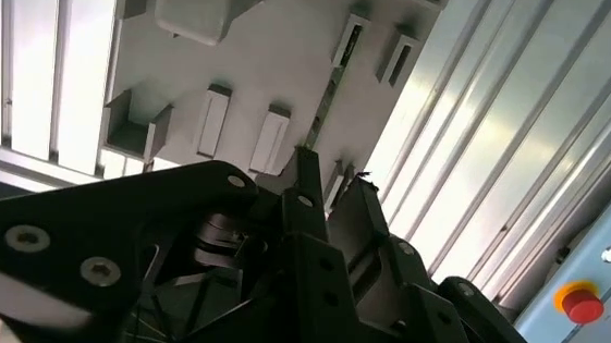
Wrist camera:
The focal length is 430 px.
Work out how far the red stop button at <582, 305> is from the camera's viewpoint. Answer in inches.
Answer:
14.0 in
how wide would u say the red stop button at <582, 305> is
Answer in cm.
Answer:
2.8 cm
